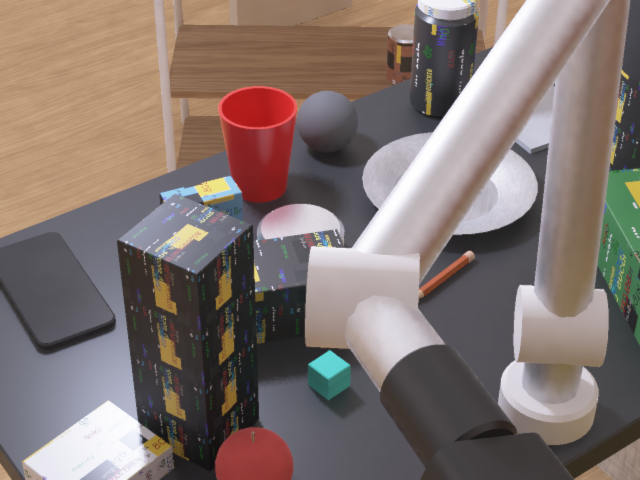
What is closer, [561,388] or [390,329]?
[390,329]

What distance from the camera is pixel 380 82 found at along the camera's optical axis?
2646 mm

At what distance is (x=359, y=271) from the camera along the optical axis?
2.546 feet

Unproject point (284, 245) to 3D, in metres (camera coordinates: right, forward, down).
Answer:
(-0.033, 1.180, 0.005)

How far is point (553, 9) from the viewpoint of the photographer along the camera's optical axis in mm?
866

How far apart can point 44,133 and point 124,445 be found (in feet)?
6.604

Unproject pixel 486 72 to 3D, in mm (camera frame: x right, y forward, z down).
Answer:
(110, 851, -111)

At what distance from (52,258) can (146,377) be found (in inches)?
10.66

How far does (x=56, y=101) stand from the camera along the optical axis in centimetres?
305.2

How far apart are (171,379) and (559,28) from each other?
401 millimetres

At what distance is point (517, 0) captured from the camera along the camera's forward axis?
11.361 feet

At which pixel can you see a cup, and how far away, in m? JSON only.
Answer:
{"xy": [258, 146], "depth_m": 1.280}

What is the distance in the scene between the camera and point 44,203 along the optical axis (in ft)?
8.977

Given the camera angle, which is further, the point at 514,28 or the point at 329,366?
the point at 329,366

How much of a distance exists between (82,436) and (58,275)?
0.766 feet

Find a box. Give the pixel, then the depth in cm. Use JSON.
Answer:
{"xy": [191, 325], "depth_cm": 95.2}

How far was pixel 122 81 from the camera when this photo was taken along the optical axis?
123.01 inches

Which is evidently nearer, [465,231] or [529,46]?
[529,46]

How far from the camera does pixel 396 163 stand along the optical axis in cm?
137.3
